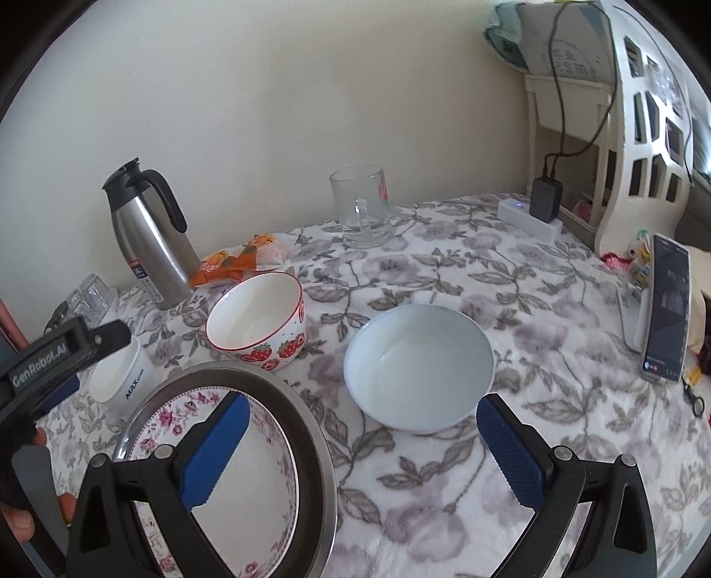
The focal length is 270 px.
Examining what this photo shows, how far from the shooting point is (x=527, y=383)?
20.9 cm

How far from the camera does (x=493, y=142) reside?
17.67 inches

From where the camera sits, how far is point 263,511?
6.56 inches

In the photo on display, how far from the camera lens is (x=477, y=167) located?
0.488 m

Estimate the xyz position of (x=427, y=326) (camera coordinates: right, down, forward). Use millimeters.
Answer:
(58, 11, 233)

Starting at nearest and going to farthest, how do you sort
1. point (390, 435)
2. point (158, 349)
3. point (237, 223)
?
point (390, 435), point (158, 349), point (237, 223)

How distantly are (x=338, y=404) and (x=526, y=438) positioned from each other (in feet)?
0.619

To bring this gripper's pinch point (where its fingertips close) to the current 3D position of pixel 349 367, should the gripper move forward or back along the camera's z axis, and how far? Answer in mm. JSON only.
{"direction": "forward", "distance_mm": 75}

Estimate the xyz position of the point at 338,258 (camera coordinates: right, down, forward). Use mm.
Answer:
(-33, -82, 404)

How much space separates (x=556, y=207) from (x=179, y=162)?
0.692m

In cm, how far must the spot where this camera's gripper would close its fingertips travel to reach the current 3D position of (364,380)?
8.6

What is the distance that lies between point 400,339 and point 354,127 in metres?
0.417

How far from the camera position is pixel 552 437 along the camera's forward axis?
0.169 m

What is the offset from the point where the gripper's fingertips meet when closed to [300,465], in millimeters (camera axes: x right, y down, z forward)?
(-39, 60, 23)

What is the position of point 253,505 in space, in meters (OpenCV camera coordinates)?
(-0.088, 0.158, 0.172)

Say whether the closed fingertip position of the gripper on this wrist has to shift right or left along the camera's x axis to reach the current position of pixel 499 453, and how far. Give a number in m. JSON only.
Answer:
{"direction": "right", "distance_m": 0.050}

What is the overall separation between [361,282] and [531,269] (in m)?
0.231

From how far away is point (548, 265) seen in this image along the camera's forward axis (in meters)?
0.314

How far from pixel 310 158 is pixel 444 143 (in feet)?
0.880

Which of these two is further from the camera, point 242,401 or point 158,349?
point 158,349

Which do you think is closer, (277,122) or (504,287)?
(504,287)

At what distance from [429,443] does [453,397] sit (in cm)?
4.2

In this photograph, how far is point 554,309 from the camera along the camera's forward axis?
0.260m

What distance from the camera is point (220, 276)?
0.401 metres

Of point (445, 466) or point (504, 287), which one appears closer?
point (445, 466)

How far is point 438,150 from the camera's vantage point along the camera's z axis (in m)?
0.463

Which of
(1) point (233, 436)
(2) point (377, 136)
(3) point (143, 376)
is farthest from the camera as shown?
(2) point (377, 136)
